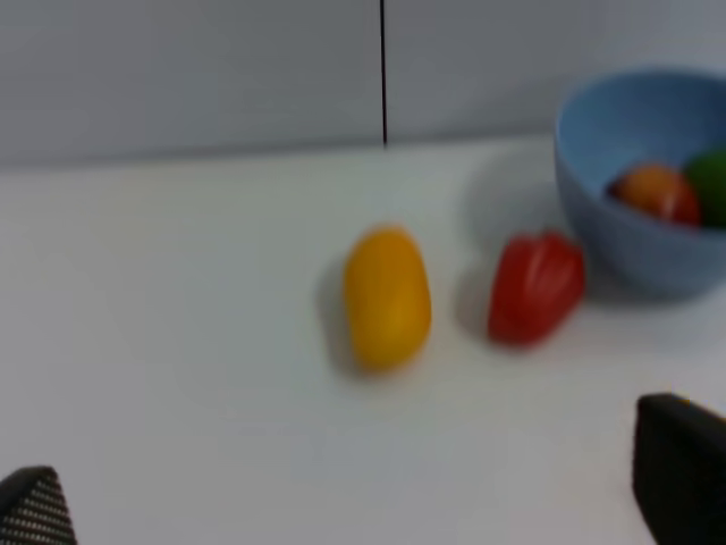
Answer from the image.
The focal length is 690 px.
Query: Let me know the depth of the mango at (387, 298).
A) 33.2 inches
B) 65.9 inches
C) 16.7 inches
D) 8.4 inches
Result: C) 16.7 inches
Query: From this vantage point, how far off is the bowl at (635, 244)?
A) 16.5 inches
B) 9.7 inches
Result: A) 16.5 inches
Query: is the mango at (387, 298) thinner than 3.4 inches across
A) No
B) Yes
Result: B) Yes
